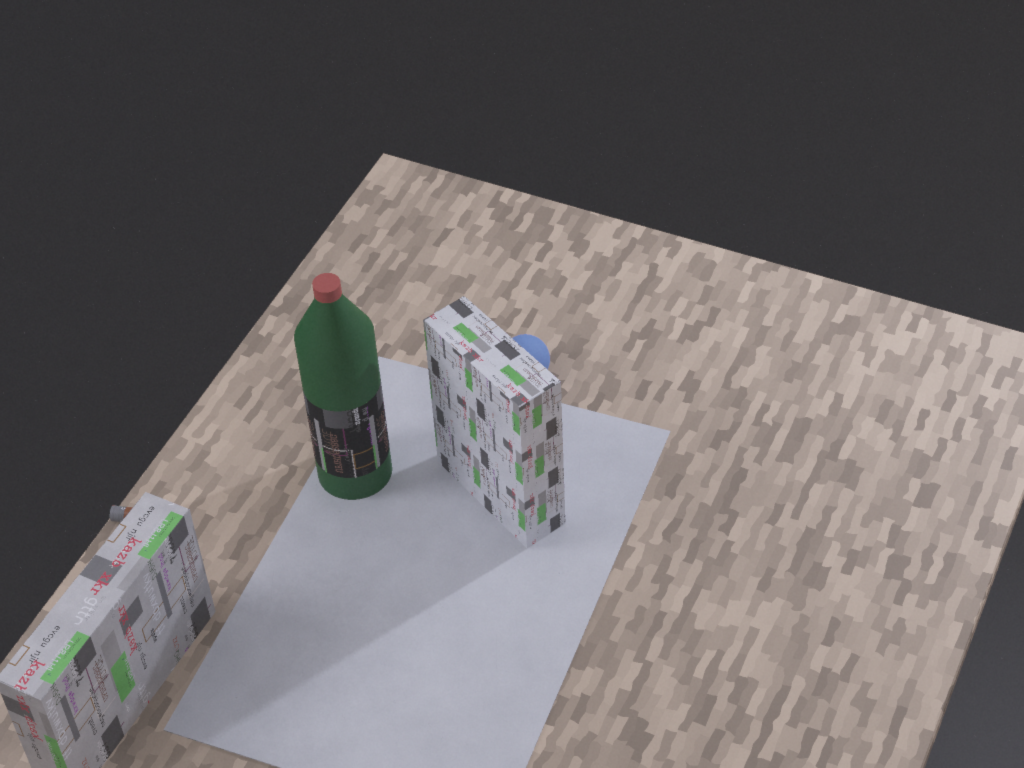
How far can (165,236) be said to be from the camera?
376.0 centimetres

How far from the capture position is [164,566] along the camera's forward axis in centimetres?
205.7

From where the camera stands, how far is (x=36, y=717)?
6.396 ft

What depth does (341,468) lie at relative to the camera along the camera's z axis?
2259 millimetres

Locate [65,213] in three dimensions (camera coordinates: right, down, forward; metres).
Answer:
(-0.860, -0.328, 3.815)

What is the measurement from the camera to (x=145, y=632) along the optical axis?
206.5 centimetres

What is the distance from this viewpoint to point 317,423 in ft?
7.270

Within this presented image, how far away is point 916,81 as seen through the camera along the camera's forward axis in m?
3.980

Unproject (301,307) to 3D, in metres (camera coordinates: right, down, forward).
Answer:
(-0.268, -0.097, 2.519)

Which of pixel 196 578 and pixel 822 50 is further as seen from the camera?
pixel 822 50

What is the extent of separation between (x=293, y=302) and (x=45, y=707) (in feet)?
2.469

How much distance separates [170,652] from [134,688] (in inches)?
2.58

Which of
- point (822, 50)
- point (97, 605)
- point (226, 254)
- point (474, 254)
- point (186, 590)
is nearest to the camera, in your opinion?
point (97, 605)

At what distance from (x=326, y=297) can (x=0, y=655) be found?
51.22 inches

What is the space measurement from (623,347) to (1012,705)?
3.191 feet

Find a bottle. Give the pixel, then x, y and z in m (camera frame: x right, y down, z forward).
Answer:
[343, 393], at (-0.184, 0.010, 2.165)

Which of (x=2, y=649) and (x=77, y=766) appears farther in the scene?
(x=2, y=649)

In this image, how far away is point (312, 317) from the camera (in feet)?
6.955
